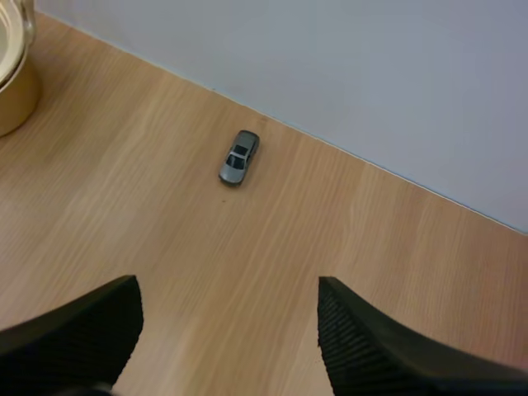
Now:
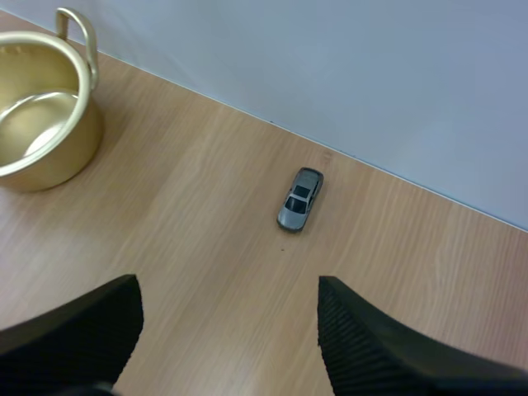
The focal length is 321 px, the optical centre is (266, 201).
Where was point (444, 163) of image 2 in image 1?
[356, 127]
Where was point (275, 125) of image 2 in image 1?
[217, 93]
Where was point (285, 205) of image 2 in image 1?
[226, 161]
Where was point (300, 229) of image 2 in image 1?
[239, 183]
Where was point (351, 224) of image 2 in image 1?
[283, 180]
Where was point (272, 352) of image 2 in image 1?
[216, 286]
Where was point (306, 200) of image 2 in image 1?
[244, 157]
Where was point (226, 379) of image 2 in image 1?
[176, 311]
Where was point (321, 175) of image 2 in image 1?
[257, 137]
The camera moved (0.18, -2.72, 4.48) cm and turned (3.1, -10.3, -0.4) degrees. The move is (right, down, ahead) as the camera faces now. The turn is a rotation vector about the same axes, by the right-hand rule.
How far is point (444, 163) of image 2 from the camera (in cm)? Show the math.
In image 1: (356, 127)
Lens distortion: small
Corrected for the turn = (356, 127) rotated by (-3.1, 10.3, 0.4) degrees = (421, 141)
Disparity in x = 421 - 444 = -23 px
Pixels from centre = 421 - 266 = 155 px
Depth = (focal length * move right - pixels from centre * move ahead) / disparity = (321 * 0.18 - 155 * 4.48) / (-23) = (57.78 - 694.4) / (-23) = -636.62 / (-23) = 27.7 cm
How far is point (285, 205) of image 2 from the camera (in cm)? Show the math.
In image 1: (226, 161)
Lens distortion: small
Corrected for the turn = (226, 161) rotated by (-3.1, 10.3, 0.4) degrees = (284, 179)
Disparity in y = 179 - 205 = -26 px
Pixels from centre = 179 - 201 = -22 px
Depth = (focal length * move down - pixels from centre * move ahead) / disparity = (321 * (-2.72) - (-22) * 4.48) / (-26) = (-873.12 - (-98.56)) / (-26) = -774.56 / (-26) = 29.8 cm
